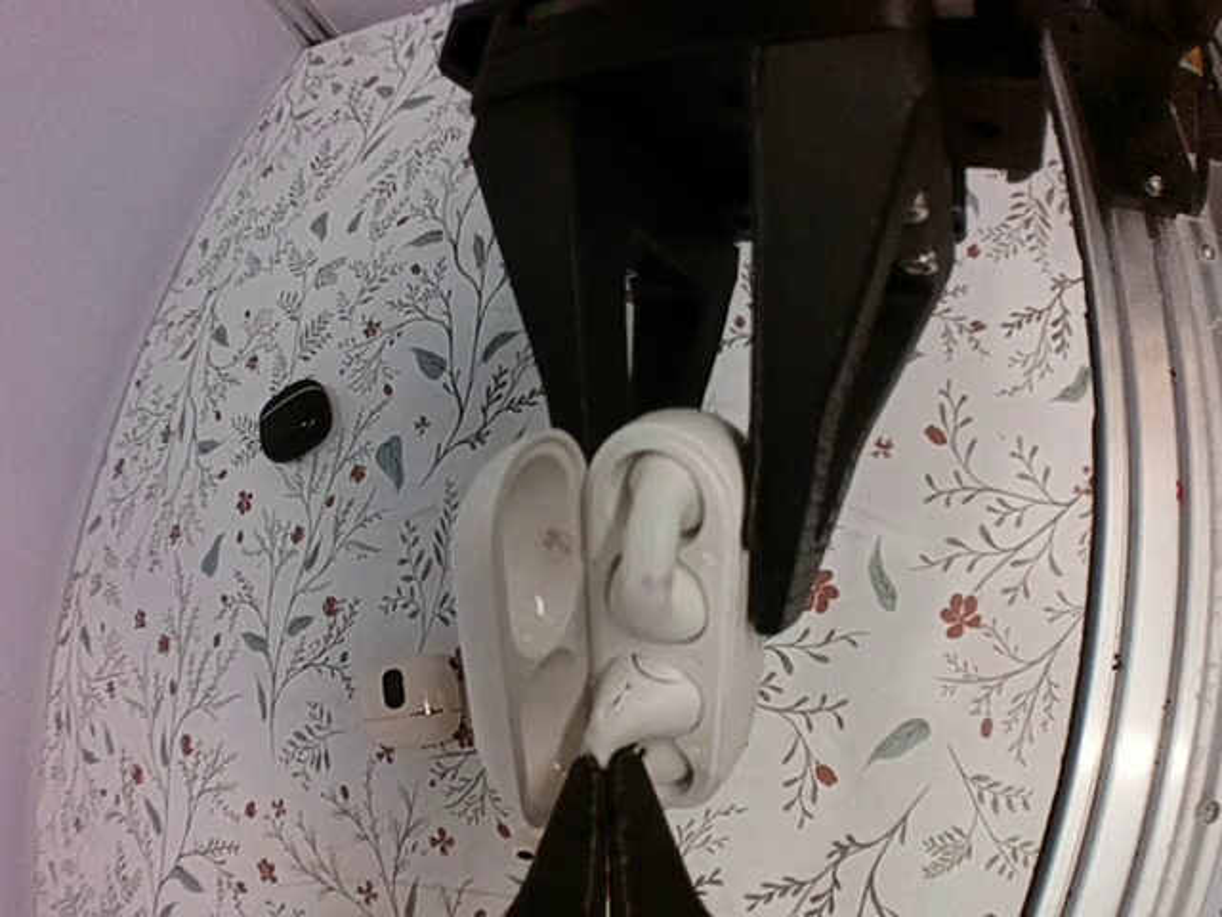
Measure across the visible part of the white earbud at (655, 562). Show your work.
Real size ~ 2.6 cm
Opposite edges: (650, 453), (660, 640)
Size in pixels = sqrt((660 - 650)**2 + (640 - 453)**2) = 187 px
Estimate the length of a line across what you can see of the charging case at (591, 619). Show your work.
Real size ~ 3.9 cm
Opposite edges: (461, 635), (746, 602)
Size in pixels = sqrt((746 - 461)**2 + (635 - 602)**2) = 287 px
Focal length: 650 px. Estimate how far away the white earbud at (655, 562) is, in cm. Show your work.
Distance from the camera = focal length * real size / size in pixels = 650 * 2.6 / 187 = 9.0 cm
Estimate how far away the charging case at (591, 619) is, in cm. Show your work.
Distance from the camera = focal length * real size / size in pixels = 650 * 3.9 / 287 = 8.8 cm
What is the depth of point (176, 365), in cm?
46.2
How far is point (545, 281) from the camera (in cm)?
9.2
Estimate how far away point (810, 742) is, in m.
0.241
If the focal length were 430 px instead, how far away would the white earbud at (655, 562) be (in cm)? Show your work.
Distance from the camera = focal length * real size / size in pixels = 430 * 2.6 / 187 = 6.0 cm
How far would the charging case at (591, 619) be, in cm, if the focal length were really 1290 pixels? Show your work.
Distance from the camera = focal length * real size / size in pixels = 1290 * 3.9 / 287 = 17.5 cm
